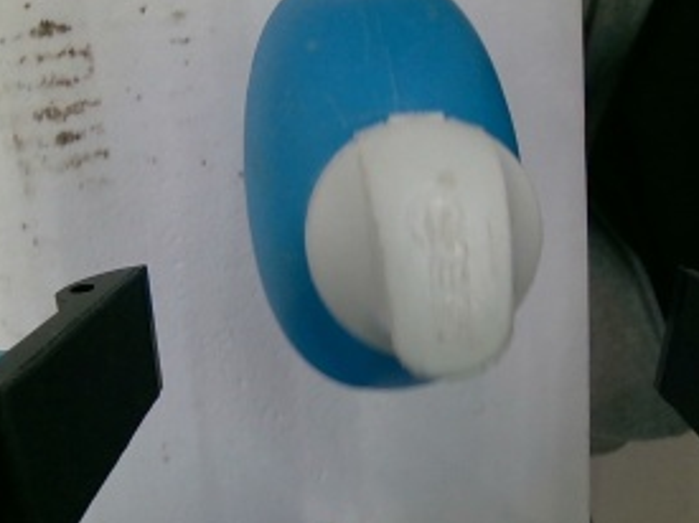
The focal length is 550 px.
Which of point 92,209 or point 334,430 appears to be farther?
point 334,430

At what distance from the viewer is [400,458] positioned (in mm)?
283

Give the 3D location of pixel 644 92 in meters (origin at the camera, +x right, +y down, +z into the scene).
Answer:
(0.186, -0.106, 0.345)

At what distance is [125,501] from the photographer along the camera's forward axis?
0.272 meters

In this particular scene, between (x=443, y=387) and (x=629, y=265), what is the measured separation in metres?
0.182

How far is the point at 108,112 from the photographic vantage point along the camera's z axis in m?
0.245

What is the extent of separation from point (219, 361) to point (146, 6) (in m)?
0.162

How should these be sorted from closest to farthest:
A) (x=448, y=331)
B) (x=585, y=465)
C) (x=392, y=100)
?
1. (x=448, y=331)
2. (x=392, y=100)
3. (x=585, y=465)

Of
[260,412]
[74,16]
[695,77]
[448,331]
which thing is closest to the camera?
[448,331]

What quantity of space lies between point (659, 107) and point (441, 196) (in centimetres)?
33.1

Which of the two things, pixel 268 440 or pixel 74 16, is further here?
pixel 268 440

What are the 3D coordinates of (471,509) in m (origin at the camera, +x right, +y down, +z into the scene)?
(0.066, 0.134, 0.291)

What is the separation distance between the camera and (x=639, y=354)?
0.379 meters

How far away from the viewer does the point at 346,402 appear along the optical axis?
0.903 ft

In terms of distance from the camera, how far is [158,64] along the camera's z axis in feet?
0.800

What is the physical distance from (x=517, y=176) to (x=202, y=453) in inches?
9.55

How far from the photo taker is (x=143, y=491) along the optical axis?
27.2cm

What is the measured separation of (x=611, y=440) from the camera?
1.342 feet

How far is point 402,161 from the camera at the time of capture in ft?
0.238

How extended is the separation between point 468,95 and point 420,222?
3.7cm

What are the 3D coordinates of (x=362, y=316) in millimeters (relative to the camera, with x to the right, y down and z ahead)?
(2, 8, 78)

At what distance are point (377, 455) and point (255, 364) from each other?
7.9 centimetres

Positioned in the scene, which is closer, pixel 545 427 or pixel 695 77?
pixel 545 427
